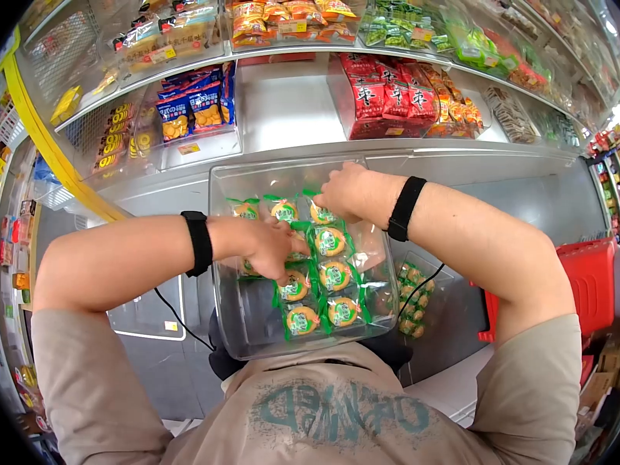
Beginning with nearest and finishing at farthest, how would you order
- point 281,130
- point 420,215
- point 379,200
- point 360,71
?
point 420,215
point 379,200
point 360,71
point 281,130

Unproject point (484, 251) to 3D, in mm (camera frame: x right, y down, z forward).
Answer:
(151, 19, 166)

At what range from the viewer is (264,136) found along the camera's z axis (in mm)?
580

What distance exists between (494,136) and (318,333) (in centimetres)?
97.6

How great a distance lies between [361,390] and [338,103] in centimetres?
67.2

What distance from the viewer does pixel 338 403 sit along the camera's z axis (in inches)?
9.77

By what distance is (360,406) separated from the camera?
0.215 m

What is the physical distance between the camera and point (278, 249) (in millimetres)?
314

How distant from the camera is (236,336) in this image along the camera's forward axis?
14.54 inches

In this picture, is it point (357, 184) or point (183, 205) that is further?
point (183, 205)

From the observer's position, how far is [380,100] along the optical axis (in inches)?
18.68

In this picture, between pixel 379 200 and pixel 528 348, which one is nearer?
pixel 528 348

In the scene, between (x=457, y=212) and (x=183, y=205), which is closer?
(x=457, y=212)

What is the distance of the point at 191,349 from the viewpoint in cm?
79.5

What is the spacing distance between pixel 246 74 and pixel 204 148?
1.038 ft

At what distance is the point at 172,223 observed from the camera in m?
0.215

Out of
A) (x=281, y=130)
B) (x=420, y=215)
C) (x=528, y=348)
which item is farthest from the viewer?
(x=281, y=130)

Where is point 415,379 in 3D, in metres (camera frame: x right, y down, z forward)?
(0.466, 0.678, 0.854)

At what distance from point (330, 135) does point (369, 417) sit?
1.996 ft

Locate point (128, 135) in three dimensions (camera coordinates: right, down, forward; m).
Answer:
(-0.512, -0.258, 0.477)

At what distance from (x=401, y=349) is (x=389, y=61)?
0.754 meters

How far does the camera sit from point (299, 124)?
59.9 cm

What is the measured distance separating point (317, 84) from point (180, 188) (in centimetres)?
50.9
